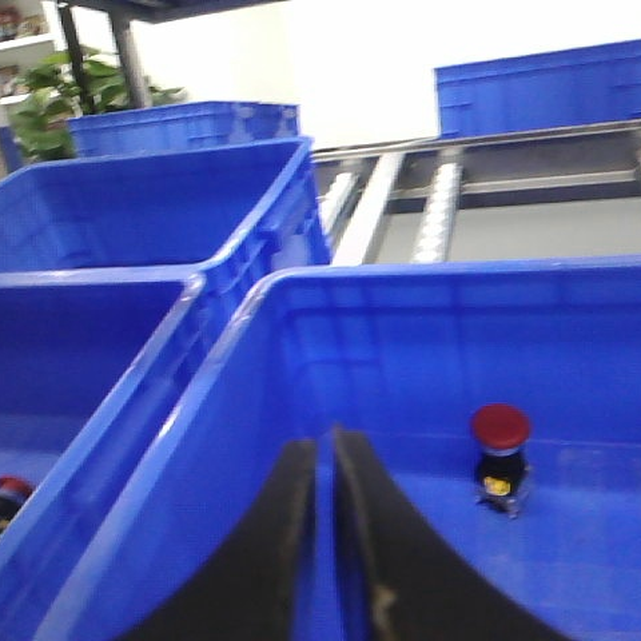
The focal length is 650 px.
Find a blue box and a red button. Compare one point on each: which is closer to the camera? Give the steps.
Blue box: at (191, 126), depth: about 152.5 cm
Red button: at (500, 426), depth: about 43.1 cm
Comparison: 43.1 < 152.5
Closer: red button
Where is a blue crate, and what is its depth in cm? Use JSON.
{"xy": [586, 86], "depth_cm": 127.3}
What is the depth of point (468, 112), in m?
1.347
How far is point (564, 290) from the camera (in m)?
0.431
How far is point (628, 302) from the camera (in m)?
0.424
